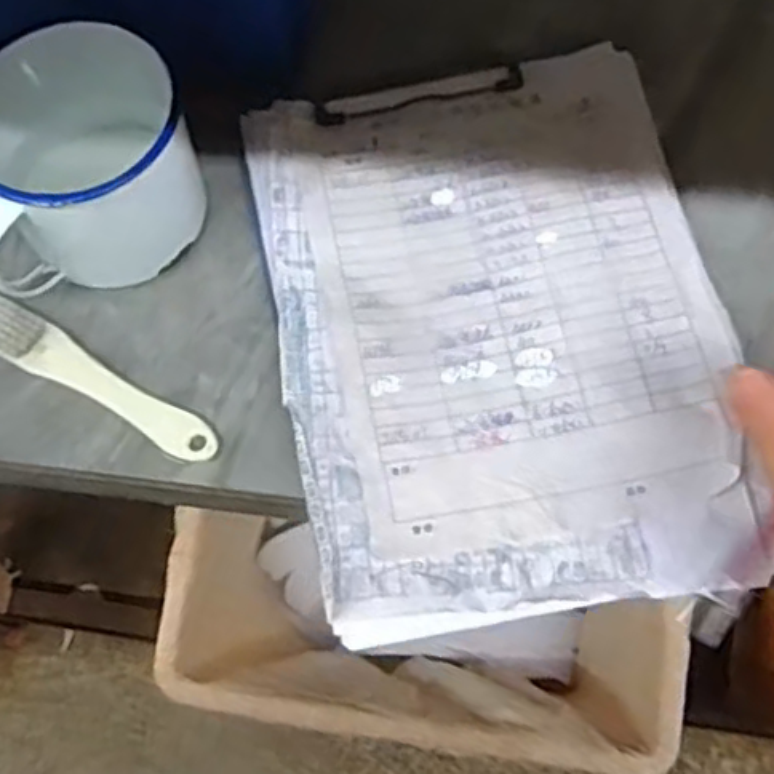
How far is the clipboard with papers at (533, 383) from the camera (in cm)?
47.5
